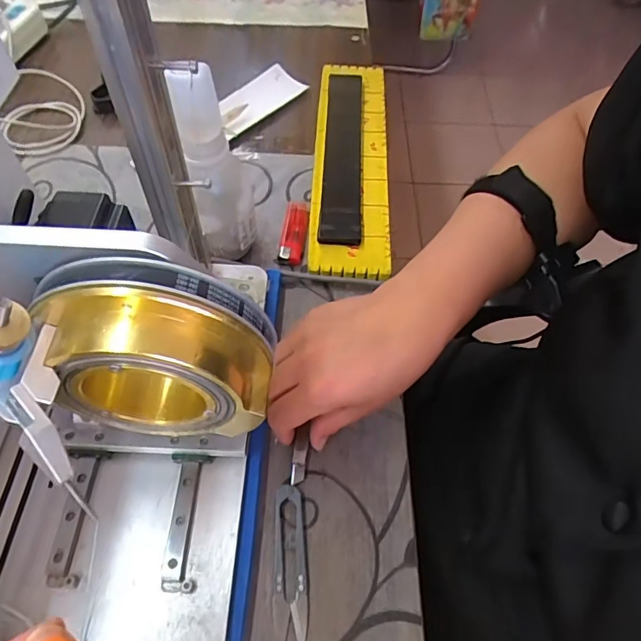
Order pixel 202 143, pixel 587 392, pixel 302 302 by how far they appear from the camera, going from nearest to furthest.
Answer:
1. pixel 587 392
2. pixel 202 143
3. pixel 302 302

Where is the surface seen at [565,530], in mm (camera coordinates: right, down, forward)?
(107, 92, 218)

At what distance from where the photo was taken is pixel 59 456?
0.684 ft

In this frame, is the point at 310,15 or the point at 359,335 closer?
the point at 359,335

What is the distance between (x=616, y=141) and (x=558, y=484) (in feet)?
0.678

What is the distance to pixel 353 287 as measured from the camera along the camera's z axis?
18.24 inches

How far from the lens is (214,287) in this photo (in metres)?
0.228

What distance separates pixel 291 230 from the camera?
1.623 ft

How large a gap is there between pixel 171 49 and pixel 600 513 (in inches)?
31.80

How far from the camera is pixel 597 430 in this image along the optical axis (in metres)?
0.232

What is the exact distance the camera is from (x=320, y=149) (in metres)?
0.548

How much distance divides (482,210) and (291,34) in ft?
1.641

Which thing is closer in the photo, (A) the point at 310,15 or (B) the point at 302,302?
(B) the point at 302,302

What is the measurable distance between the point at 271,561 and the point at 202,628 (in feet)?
0.192

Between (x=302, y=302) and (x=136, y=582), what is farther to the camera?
(x=302, y=302)

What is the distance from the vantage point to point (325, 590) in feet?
1.089

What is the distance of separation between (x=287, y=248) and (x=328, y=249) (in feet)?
0.126

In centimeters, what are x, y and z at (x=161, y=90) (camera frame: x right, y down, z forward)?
(-9.3, -13.5, 29.1)

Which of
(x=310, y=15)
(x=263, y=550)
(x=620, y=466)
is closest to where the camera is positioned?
(x=620, y=466)

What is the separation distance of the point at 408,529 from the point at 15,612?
25.7 centimetres

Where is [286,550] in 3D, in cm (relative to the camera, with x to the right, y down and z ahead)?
(-2.4, 15.9, 34.3)

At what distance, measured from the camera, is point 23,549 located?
12.65 inches

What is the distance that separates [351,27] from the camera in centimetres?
70.1
